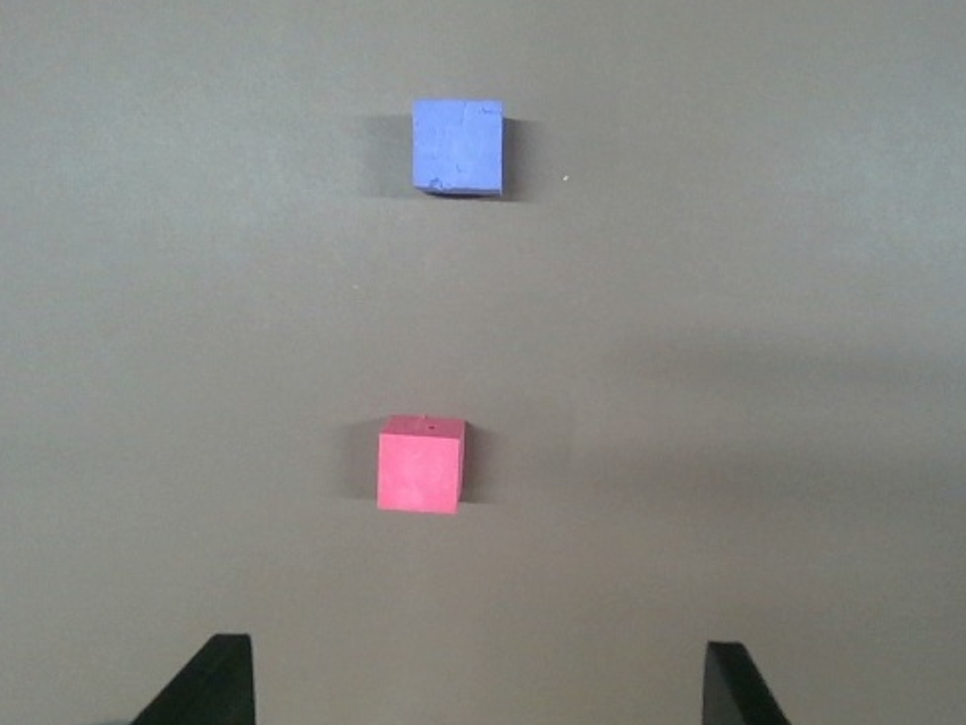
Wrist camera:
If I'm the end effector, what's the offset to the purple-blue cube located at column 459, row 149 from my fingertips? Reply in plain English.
To get to the purple-blue cube located at column 459, row 149: 3.8 cm left, 20.0 cm up and 38.4 cm forward.

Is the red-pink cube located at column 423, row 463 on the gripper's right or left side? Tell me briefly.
From what I can see, left.

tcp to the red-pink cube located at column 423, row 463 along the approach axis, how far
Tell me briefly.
Approximately 40.7 cm.

